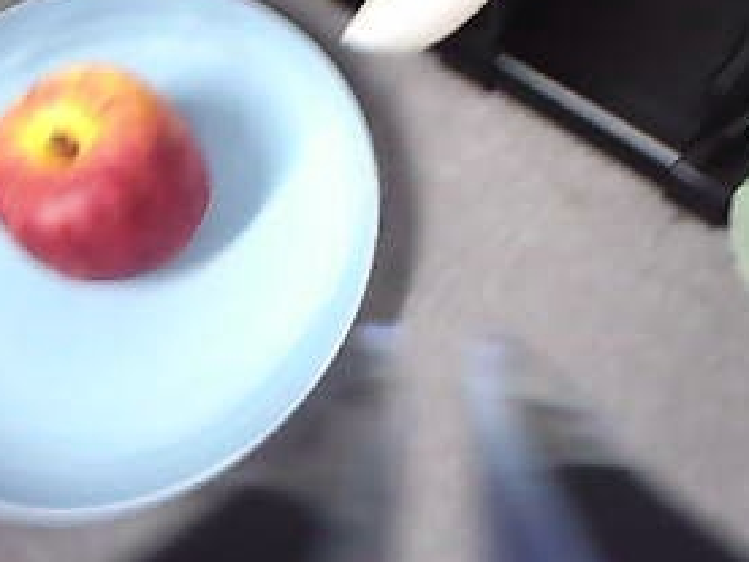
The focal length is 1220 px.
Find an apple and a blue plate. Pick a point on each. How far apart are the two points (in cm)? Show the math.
Apple: at (96, 175), depth ≈ 39.2 cm
Blue plate: at (134, 357), depth ≈ 43.3 cm
Offset across the image ≈ 6.6 cm
Depth offset = 43.3 - 39.2 = 4.1 cm
Total distance = √(offset across the image² + depth offset²) = √(6.6² + 4.1²) = 7.8 cm
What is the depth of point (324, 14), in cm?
48.9
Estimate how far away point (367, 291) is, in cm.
44.3
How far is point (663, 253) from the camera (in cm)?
44.1
